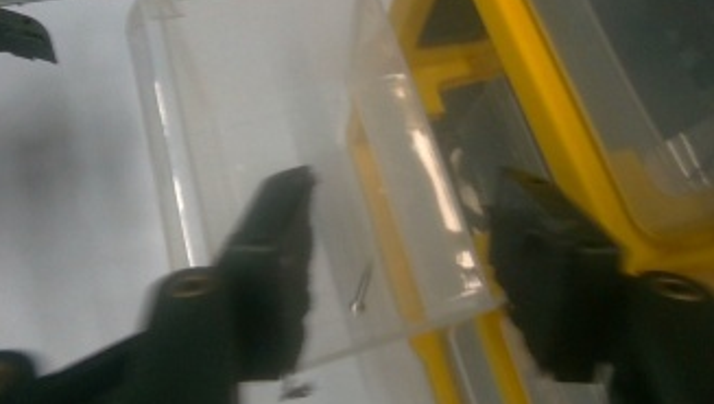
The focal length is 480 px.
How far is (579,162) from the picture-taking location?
0.12 metres

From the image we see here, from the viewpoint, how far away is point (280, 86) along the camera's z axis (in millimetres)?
199

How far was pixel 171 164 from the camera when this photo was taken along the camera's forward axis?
0.419 feet

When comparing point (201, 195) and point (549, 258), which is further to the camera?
point (201, 195)

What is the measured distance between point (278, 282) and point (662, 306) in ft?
0.18

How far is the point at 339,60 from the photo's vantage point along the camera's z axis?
19.8cm

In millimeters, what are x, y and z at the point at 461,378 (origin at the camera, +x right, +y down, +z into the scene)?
(48, 82, 223)

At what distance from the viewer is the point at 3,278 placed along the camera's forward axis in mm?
293

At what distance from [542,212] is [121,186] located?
0.994ft

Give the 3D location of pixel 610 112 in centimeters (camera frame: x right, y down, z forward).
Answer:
(6.5, -2.3, 12.0)

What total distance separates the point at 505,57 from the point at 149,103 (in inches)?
4.12

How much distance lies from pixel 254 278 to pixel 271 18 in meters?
0.12

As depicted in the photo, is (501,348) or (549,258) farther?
(501,348)

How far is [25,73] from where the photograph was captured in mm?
332

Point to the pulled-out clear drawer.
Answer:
[265, 138]

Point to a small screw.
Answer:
(361, 289)

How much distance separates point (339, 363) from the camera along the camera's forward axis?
1.000 ft

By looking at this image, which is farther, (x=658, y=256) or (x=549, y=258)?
(x=658, y=256)

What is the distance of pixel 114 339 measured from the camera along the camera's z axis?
0.29 metres
